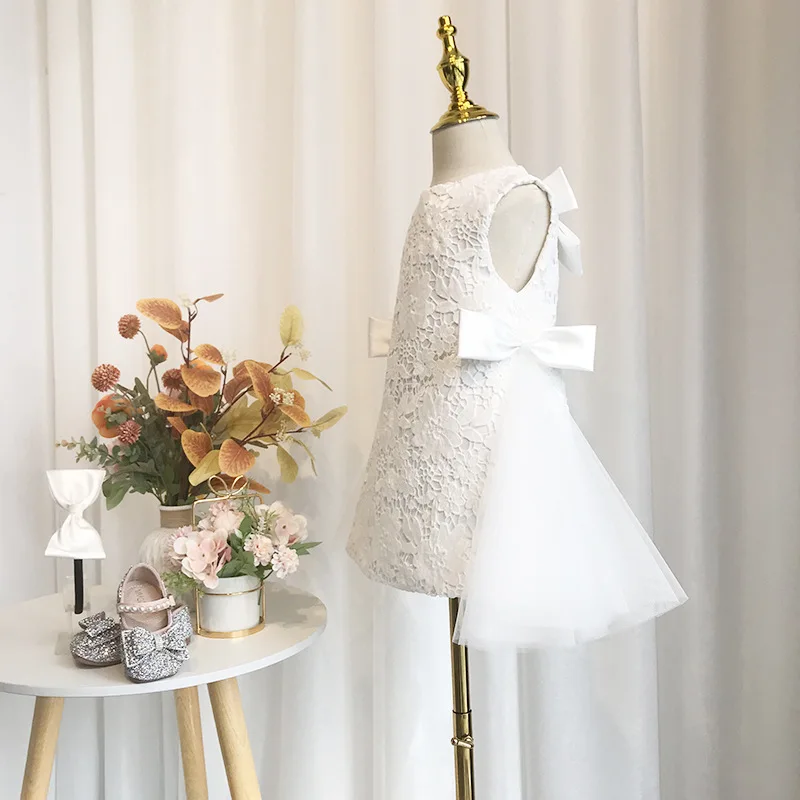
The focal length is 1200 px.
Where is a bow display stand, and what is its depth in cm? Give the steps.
Location: (75, 541)
Edge pixels: (65, 653), (77, 469)
Apparent span = √((77 - 65)² + (653 - 469)²) = 184 px
Actual span ≈ 20.5 cm
Distance = focal length × actual span / apparent span = 1200 × 20.5 / 184 = 133.7 cm
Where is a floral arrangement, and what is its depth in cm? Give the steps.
Location: (197, 410)
Edge pixels: (59, 444), (327, 384)
Apparent span = √((327 - 59)² + (444 - 384)²) = 275 px
Actual span ≈ 33.5 cm
Distance = focal length × actual span / apparent span = 1200 × 33.5 / 275 = 146.2 cm
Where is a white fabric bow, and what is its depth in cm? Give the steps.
Location: (539, 343)
Edge pixels: (458, 333), (593, 350)
Apparent span = √((593 - 458)² + (350 - 333)²) = 136 px
Actual span ≈ 13.1 cm
Distance = focal length × actual span / apparent span = 1200 × 13.1 / 136 = 115.6 cm
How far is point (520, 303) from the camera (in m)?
1.149
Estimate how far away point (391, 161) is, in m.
1.494
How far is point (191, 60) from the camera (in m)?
1.660
